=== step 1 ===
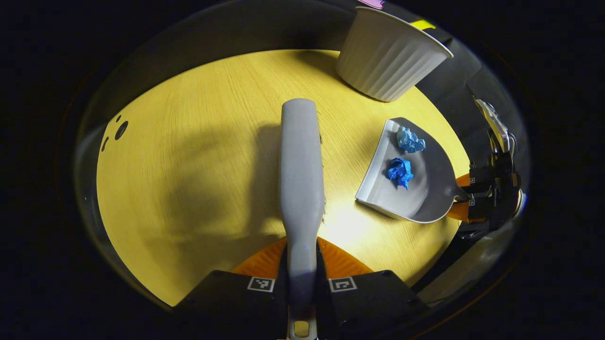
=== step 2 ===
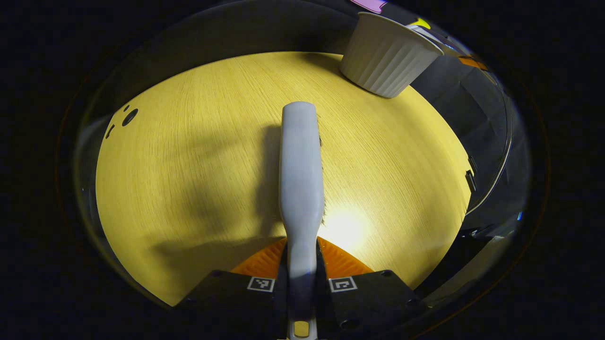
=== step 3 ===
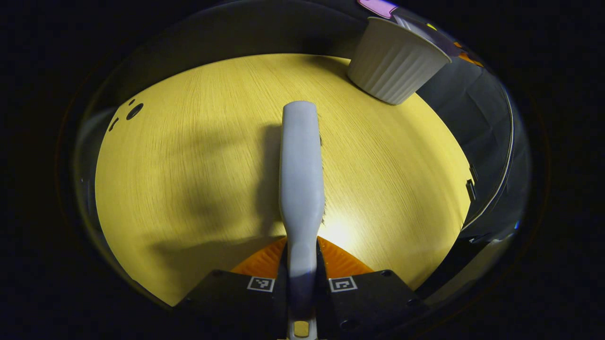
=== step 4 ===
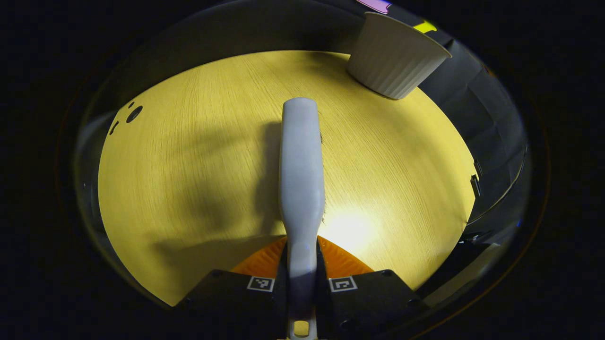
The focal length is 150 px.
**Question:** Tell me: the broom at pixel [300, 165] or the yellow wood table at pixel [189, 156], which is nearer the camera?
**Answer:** broom

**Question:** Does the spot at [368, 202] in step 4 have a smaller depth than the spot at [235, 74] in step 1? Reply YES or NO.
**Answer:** YES.

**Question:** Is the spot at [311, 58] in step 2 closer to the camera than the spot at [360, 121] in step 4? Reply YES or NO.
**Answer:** NO.

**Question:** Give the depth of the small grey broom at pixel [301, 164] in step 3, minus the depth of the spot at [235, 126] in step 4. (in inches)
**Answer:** -2.6

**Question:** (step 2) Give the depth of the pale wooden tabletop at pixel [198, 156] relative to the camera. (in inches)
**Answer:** 6.2

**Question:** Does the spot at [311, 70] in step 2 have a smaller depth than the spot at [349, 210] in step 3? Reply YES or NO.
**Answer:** NO.

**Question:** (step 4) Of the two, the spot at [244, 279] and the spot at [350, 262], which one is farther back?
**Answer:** spot at [350, 262]

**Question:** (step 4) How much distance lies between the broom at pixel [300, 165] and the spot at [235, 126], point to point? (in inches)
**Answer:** 5.1

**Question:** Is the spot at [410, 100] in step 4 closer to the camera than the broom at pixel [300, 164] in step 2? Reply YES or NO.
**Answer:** NO.

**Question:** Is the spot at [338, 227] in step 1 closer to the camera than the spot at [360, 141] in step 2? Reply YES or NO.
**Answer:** YES.

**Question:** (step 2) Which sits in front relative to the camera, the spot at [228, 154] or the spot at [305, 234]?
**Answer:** spot at [305, 234]

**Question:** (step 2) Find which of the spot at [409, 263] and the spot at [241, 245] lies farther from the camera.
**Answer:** spot at [409, 263]

